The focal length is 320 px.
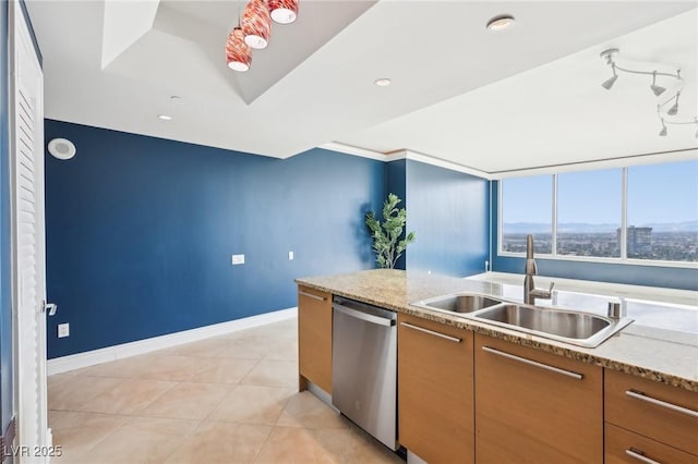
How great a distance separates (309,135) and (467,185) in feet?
16.6

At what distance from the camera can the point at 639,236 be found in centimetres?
629

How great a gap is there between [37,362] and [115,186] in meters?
2.09

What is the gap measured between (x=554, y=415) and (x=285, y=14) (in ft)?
5.72

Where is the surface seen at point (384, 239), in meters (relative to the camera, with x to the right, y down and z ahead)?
(0.60, 0.12, 5.40)

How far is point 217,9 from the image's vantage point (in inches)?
78.0

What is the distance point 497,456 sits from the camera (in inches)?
51.8

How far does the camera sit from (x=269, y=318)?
171 inches

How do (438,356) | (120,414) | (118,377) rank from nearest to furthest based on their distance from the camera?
(438,356), (120,414), (118,377)

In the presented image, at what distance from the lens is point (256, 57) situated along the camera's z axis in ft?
7.16

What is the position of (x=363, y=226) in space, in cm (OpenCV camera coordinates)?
(25, -10, 552)

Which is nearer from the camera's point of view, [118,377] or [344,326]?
[344,326]

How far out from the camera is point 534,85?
3.03 meters

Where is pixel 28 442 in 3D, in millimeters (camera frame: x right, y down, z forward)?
(-1367, 901, 1363)

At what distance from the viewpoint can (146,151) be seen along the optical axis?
3.37 metres

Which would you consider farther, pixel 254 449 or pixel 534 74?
pixel 534 74

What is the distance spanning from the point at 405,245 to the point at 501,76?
3.61 meters

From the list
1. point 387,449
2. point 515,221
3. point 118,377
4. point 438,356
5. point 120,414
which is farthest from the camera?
point 515,221

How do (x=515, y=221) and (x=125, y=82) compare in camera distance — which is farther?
(x=515, y=221)

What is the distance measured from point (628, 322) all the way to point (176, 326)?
3888 millimetres

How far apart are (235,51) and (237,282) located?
10.4 ft

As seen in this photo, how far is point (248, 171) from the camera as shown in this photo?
13.6 ft

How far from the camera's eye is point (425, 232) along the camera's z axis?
20.0ft
